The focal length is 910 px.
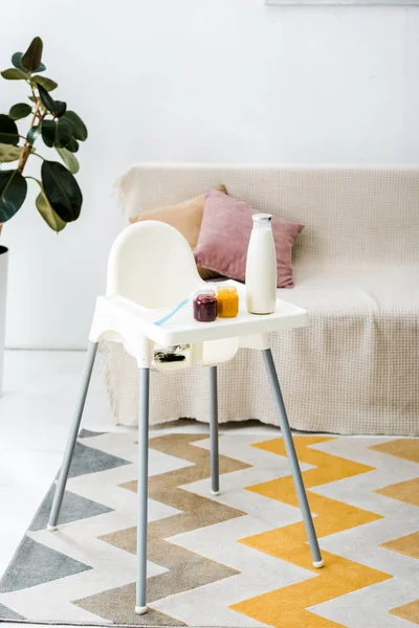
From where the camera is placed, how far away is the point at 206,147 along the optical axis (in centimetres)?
372

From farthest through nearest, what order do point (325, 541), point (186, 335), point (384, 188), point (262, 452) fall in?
point (384, 188) > point (262, 452) > point (325, 541) > point (186, 335)

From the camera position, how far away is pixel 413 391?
2953 millimetres

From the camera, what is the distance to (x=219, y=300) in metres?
2.00

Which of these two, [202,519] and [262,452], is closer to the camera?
[202,519]

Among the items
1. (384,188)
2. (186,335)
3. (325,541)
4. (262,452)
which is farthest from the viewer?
(384,188)

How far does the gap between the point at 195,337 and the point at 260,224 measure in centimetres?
31

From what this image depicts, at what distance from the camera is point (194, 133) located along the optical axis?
371 centimetres

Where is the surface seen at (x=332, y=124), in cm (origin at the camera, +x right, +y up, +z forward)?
(50, 77, 368)

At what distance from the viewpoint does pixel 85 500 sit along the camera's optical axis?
8.16 feet

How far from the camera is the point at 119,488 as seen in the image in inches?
101

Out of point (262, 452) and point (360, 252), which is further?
point (360, 252)

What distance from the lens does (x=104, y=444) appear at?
2.88 meters

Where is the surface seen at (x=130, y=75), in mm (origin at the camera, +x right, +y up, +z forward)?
(-320, 964, 3666)

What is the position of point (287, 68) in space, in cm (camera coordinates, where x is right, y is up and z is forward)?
(31, 98, 363)

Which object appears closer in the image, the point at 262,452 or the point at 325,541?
the point at 325,541

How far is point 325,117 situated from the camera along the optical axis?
3.67m

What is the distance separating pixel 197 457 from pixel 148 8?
73.3 inches

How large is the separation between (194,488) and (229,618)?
66cm

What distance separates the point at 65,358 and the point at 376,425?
140 centimetres

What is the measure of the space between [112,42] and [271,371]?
2023 millimetres

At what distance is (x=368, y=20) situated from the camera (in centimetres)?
356

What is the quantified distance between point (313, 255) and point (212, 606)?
1783 millimetres
